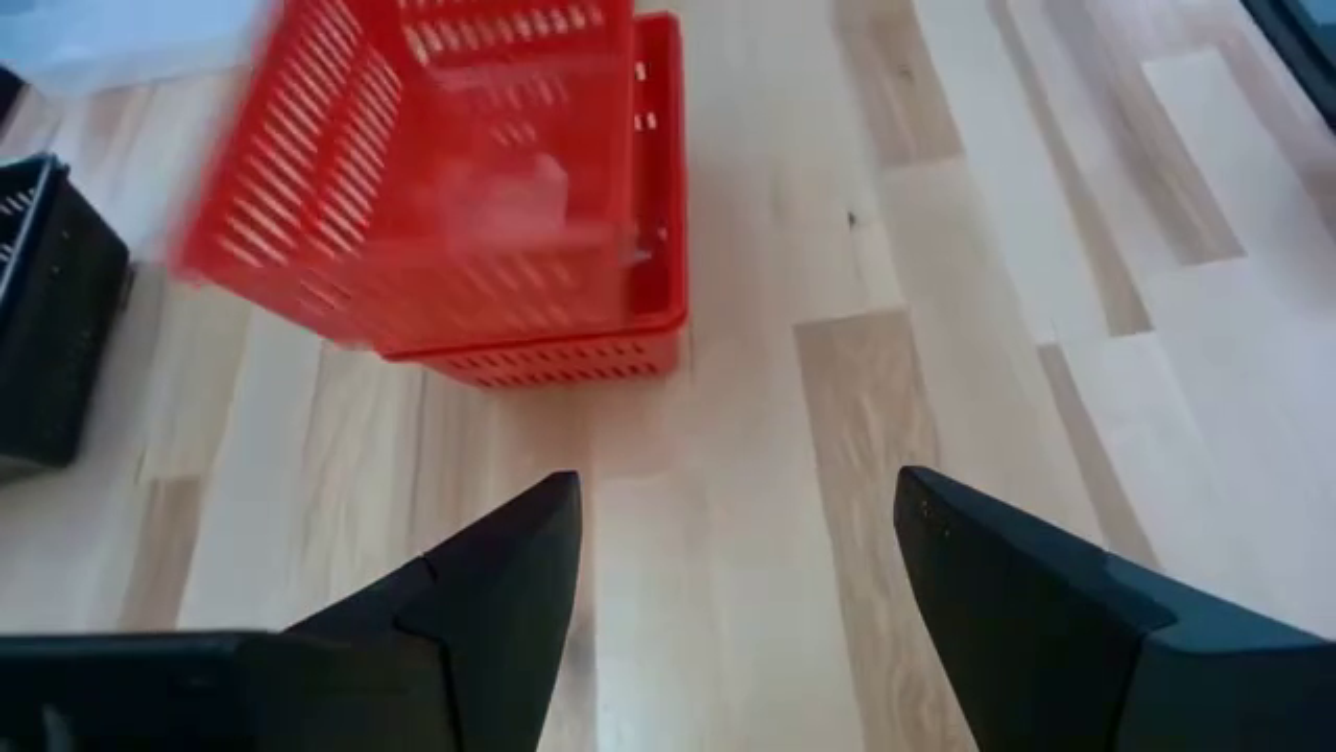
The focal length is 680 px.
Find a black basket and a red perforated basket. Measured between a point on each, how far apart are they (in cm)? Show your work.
Black basket: at (63, 251), depth ≈ 31.9 cm
Red perforated basket: at (629, 351), depth ≈ 24.7 cm
Gap in the image plane ≈ 28.0 cm
Depth gap = 31.9 − 24.7 = 7.2 cm
Distance = √(gap in the image plane² + depth gap²) = √(28.0² + 7.2²) = 28.9 cm
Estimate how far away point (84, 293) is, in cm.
33.1
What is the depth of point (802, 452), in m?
0.262
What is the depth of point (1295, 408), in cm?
23.7
